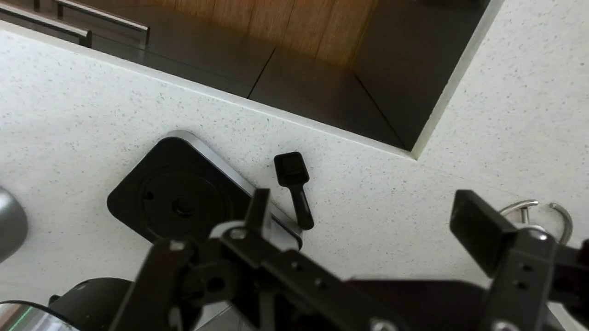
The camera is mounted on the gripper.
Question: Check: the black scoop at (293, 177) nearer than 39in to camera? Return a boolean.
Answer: true

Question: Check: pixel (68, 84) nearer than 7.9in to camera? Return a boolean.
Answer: false

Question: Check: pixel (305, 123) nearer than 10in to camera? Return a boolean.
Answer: false

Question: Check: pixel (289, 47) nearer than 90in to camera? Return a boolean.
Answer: true

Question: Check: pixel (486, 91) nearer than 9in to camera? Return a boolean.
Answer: false

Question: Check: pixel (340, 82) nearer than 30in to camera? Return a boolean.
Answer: false

